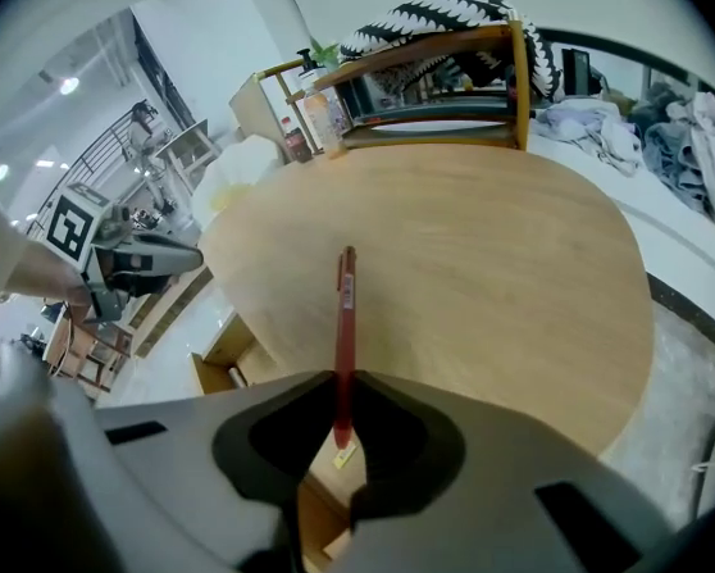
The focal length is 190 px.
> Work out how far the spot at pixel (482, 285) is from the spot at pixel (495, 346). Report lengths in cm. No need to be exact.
6 cm or so.
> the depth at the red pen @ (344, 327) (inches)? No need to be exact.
It's 5 in away.
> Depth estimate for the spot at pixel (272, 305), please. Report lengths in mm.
That's 221 mm.
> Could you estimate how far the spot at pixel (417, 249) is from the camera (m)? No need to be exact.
Close to 0.20 m.
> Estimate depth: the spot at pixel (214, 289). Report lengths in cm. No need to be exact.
I'd estimate 117 cm.
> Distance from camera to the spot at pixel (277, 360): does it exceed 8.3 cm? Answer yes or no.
yes
